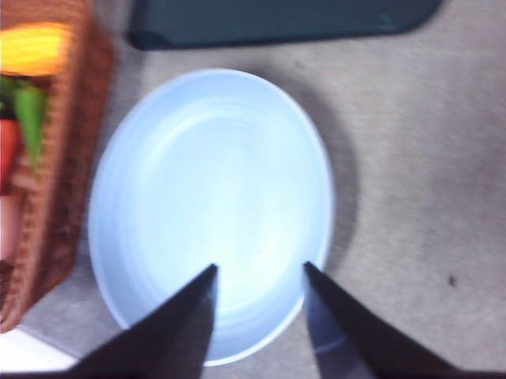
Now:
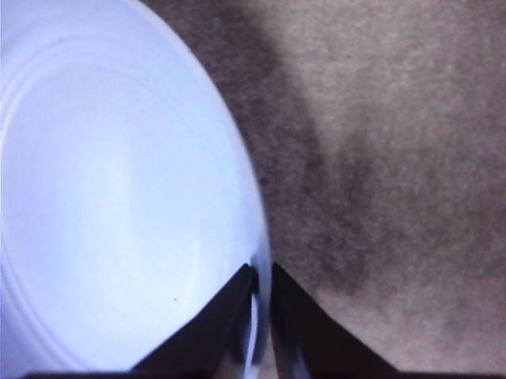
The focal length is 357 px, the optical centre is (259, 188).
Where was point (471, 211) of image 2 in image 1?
[430, 181]
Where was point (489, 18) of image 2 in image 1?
[431, 93]
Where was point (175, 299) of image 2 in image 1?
[261, 251]
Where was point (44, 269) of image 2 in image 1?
[169, 242]
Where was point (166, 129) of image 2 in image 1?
[264, 151]
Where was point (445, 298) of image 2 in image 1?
[421, 230]
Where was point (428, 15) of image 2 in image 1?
[404, 93]
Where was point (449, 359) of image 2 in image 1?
[426, 265]
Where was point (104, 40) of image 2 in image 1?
[234, 106]
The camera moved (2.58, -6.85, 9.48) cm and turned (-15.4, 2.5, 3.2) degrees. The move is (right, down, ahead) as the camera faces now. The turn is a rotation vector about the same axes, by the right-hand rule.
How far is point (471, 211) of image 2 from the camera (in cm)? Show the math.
Same point in image 1: (430, 181)
Lens distortion: small
Corrected for the turn = (430, 181) rotated by (15.4, -2.5, -3.2) degrees = (415, 74)
Shift in y = 74 - 211 = -137 px
Pixels from centre = 74 - 188 = -114 px
Depth = (focal length × move down - pixels from centre × move ahead) / shift = (357 × (-6.85) - (-114) × 9.48) / (-137) = (-2445.45 - (-1080.72)) / (-137) = -1364.73 / (-137) = 10.0 cm
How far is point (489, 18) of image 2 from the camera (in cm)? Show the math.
Same point in image 1: (431, 93)
Lens distortion: small
Corrected for the turn = (431, 93) rotated by (15.4, -2.5, -3.2) degrees = (423, -28)
Shift in x = 423 - 489 = -66 px
Pixels from centre = 423 - 259 = 164 px
Depth = (focal length × move right - pixels from centre × move ahead) / shift = (357 × 2.58 - 164 × 9.48) / (-66) = (921.06 - 1554.72) / (-66) = -633.66 / (-66) = 9.6 cm
